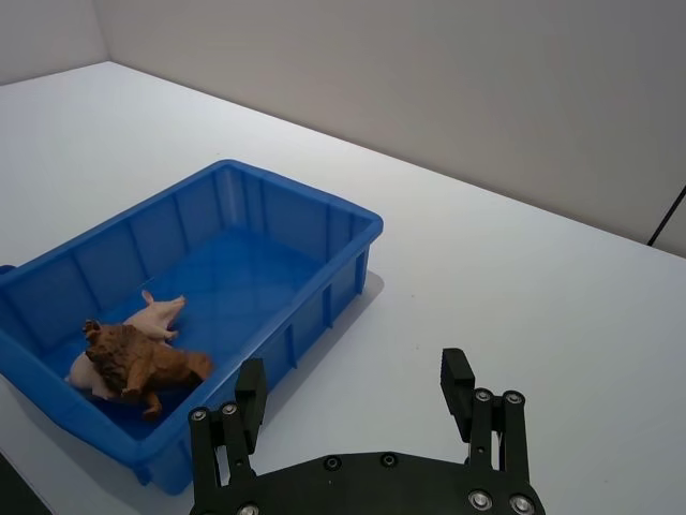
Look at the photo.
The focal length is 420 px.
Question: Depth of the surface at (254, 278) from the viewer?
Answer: Approximately 38.4 cm

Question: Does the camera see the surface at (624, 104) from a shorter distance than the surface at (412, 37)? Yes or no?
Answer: Yes

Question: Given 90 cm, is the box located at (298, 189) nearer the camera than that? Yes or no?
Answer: Yes

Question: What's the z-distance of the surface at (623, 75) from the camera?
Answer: Approximately 39.4 cm

